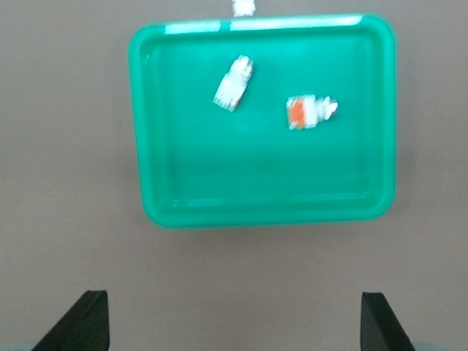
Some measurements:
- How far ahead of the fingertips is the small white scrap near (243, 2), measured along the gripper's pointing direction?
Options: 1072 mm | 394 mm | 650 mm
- 394 mm
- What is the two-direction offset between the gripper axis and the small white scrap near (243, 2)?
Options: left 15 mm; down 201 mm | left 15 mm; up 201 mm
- left 15 mm; up 201 mm
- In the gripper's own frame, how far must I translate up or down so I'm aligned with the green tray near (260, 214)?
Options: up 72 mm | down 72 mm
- down 72 mm
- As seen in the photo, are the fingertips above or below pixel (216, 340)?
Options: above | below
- above
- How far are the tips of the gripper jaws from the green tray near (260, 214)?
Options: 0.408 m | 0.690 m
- 0.408 m
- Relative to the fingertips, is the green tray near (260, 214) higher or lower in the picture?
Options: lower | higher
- higher
